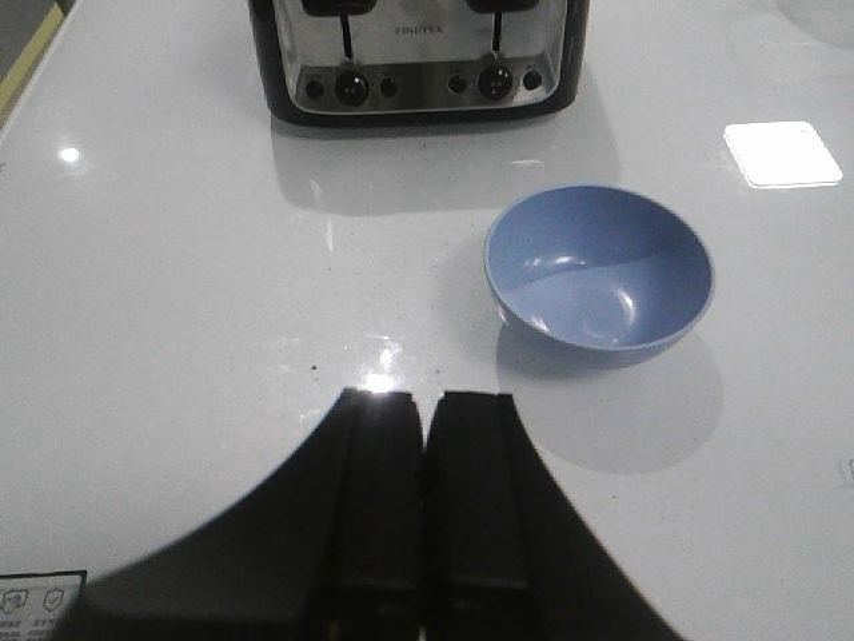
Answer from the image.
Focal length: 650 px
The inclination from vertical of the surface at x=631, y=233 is 24 deg.
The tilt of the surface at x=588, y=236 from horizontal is 60 deg.
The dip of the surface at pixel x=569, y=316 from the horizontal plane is 1 deg.
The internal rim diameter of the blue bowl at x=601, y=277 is 13 cm.
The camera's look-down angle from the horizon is 53 deg.
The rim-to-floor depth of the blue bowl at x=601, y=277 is 5 cm.
